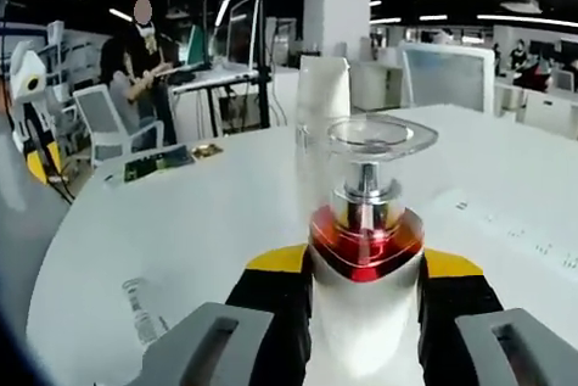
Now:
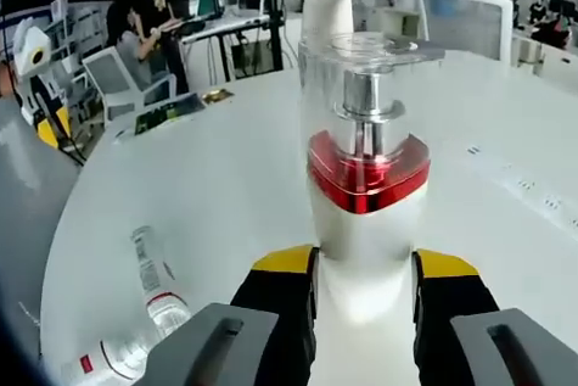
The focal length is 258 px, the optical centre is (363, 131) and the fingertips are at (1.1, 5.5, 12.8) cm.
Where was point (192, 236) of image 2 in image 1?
[186, 291]
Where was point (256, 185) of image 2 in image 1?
[248, 243]
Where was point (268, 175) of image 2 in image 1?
[260, 234]
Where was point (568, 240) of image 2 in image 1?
[560, 279]
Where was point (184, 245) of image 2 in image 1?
[178, 297]
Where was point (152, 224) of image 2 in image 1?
[145, 276]
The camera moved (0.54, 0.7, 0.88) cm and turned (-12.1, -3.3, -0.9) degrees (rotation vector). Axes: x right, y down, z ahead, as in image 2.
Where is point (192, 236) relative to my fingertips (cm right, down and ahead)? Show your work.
Match in image 1: (186, 291)
Lens distortion: too large to triangulate
Depth by eye ≈ 18.3 cm
Right of the camera ≈ -15.6 cm
Down from the camera ≈ 9.6 cm
Offset = (right, down, depth) - fingertips = (-15.6, 9.6, 18.3) - (1.1, 5.5, 12.8) = (-16.7, 4.1, 5.5) cm
Between the fingers? no
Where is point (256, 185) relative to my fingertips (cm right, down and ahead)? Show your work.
Match in image 1: (248, 243)
Lens distortion: too large to triangulate
Depth by eye ≈ 25.3 cm
Right of the camera ≈ -11.4 cm
Down from the camera ≈ 5.7 cm
Offset = (right, down, depth) - fingertips = (-11.4, 5.7, 25.3) - (1.1, 5.5, 12.8) = (-12.5, 0.2, 12.5) cm
Between the fingers? no
